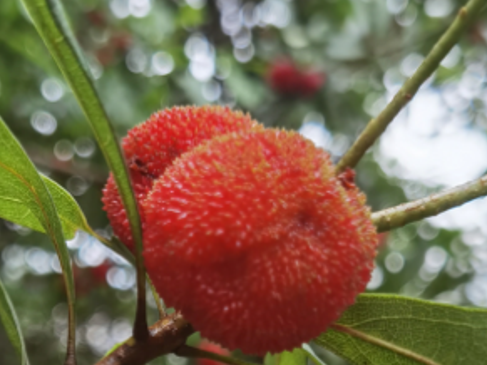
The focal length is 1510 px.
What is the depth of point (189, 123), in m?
0.161
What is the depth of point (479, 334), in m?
0.147
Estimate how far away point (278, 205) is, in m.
0.147
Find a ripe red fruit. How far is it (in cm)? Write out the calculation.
Pixel: (258, 240)
Edge pixels: (144, 203), (370, 275)
Size in the image = sqrt((370 - 144)^2 + (275 - 203)^2) = 237 px
Physical size: about 2.3 cm
Distance from the camera = focal length * physical size / size in the image = 1510 * 2.3 / 237 = 14.7 cm
